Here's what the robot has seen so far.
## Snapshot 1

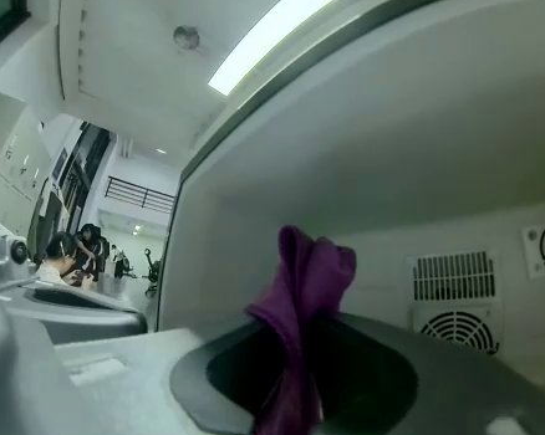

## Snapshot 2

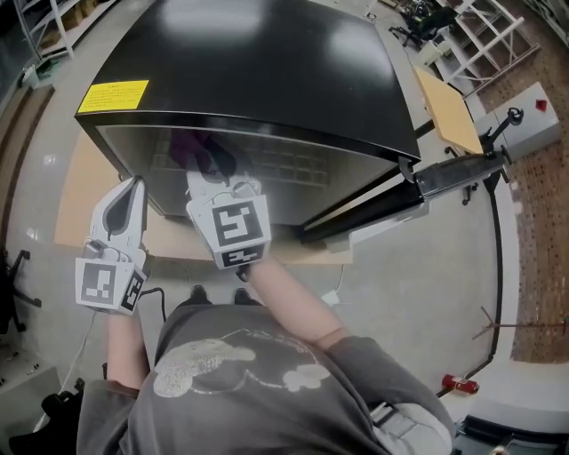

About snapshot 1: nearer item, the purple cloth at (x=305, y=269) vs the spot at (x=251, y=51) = The purple cloth at (x=305, y=269)
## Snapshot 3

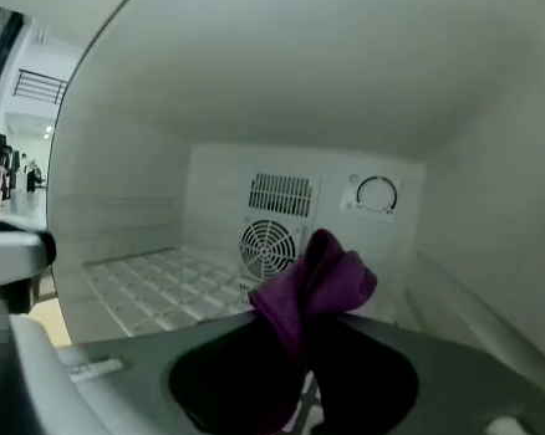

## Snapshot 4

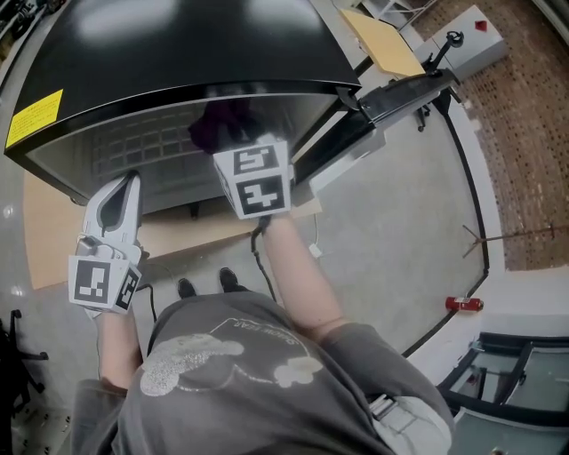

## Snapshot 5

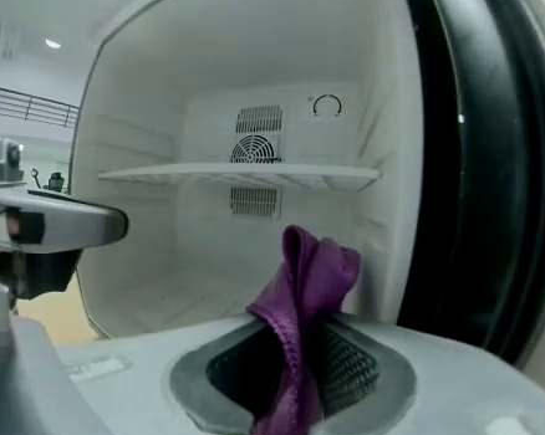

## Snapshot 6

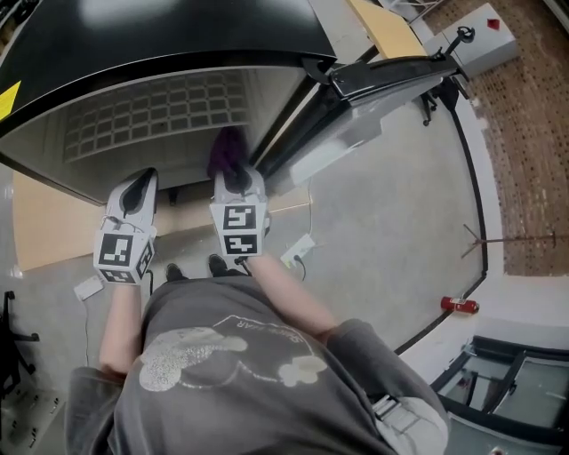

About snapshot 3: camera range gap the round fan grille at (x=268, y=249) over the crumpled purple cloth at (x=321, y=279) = 0.148 m
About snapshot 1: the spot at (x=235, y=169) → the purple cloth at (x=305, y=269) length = 0.076 m
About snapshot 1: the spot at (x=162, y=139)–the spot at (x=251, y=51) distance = 2.164 m
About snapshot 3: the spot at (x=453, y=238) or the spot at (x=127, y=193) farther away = The spot at (x=127, y=193)
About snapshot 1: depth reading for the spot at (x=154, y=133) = 2.452 m
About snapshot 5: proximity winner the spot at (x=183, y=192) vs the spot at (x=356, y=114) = The spot at (x=356, y=114)
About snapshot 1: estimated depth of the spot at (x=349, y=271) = 0.097 m
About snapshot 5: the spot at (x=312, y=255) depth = 0.101 m
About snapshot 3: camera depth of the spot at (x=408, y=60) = 0.053 m
